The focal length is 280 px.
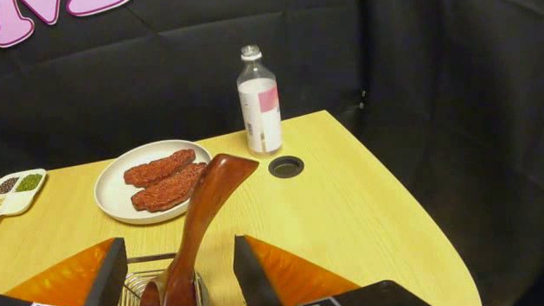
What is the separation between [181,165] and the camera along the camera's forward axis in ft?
1.437

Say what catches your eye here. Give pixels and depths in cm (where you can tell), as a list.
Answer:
- small divided dish (11, 190): 37.4 cm
- wooden spoon (195, 243)
- bottle (258, 105): 39.2 cm

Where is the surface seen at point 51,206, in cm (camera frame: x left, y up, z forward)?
(37.5, -12.5, 36.8)

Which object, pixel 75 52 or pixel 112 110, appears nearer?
pixel 75 52

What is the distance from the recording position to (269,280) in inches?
4.22

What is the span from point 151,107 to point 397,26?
65.2 cm

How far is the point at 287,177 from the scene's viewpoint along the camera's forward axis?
0.405 m

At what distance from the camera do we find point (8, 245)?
0.273 meters

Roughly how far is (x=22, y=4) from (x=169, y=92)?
0.416 metres

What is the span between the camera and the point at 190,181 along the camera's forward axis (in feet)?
1.325

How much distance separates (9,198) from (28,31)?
41.4 cm

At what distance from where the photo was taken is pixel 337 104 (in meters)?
0.762

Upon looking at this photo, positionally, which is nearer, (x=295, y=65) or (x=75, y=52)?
(x=75, y=52)

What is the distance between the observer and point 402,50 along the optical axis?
0.606 metres

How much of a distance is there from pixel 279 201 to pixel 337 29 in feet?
1.706

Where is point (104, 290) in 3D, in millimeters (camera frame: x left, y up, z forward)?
(58, -66, 82)

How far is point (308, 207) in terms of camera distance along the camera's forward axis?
0.352 meters

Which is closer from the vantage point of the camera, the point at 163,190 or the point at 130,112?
the point at 163,190
